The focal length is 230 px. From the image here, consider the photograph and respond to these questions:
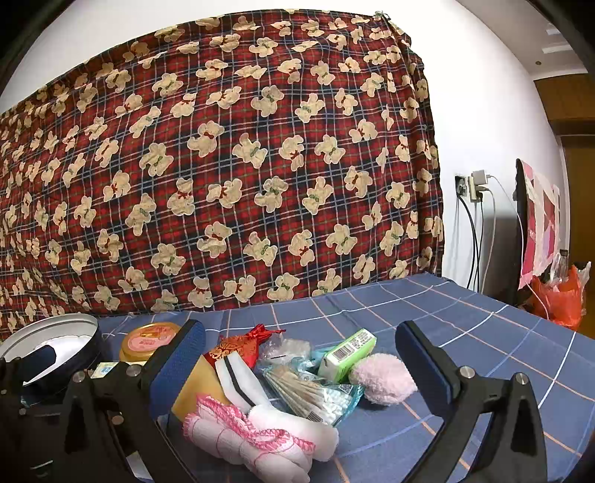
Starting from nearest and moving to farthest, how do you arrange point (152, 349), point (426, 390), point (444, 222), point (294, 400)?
point (426, 390)
point (294, 400)
point (152, 349)
point (444, 222)

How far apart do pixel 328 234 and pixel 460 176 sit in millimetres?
548

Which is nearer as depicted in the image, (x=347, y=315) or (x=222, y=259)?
(x=347, y=315)

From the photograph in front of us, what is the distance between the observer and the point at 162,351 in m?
0.074

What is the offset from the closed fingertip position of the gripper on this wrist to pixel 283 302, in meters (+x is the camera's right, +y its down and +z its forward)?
(-0.036, 0.066, 0.363)

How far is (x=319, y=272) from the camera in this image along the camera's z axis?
0.529 m

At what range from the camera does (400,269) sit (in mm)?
585

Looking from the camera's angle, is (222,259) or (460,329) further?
(222,259)

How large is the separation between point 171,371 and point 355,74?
27.21 inches

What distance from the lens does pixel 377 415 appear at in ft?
0.578

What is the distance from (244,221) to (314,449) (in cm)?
41.0

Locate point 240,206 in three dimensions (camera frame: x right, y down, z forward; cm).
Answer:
(-12.1, -10.0, 44.2)

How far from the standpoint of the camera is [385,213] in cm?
54.8

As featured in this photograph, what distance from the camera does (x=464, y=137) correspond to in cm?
59.8

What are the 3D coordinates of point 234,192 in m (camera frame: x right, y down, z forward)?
(-0.132, -0.128, 0.433)

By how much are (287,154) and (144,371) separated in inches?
18.36

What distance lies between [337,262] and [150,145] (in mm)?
495

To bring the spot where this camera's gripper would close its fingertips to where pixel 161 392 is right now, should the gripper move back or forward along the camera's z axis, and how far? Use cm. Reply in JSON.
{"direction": "back", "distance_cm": 6.9}

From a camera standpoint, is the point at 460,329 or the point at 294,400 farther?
the point at 460,329

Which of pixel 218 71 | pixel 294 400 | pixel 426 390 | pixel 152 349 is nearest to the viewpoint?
pixel 426 390

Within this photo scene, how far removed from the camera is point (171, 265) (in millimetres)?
421

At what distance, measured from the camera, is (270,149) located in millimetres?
439

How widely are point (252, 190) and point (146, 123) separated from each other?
0.293 metres

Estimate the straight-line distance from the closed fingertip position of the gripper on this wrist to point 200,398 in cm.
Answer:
11.3

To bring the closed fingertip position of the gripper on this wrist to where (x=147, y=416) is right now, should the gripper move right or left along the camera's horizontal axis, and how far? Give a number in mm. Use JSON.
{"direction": "left", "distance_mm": 45}

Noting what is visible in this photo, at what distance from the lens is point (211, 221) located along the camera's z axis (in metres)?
0.431

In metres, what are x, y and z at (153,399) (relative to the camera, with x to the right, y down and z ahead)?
(-0.050, 0.049, 0.055)
